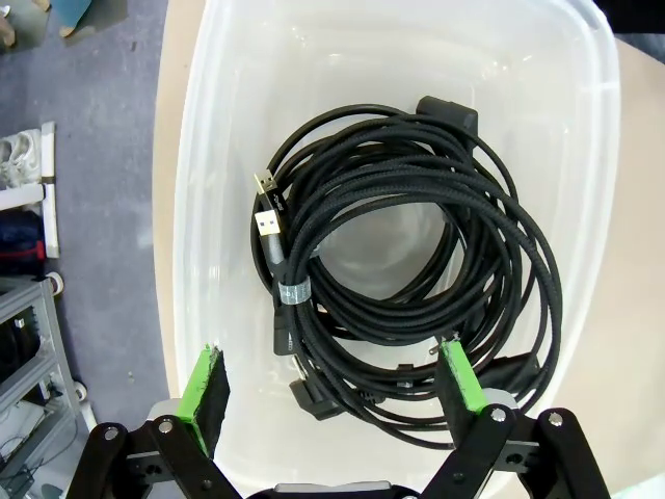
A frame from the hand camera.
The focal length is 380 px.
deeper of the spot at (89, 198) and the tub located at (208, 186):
the spot at (89, 198)
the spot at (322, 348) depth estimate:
206 millimetres
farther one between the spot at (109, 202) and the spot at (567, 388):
the spot at (109, 202)
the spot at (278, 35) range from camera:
214 millimetres
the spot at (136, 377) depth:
1294 millimetres
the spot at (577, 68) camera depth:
160 millimetres
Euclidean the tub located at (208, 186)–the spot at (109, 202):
1203 millimetres
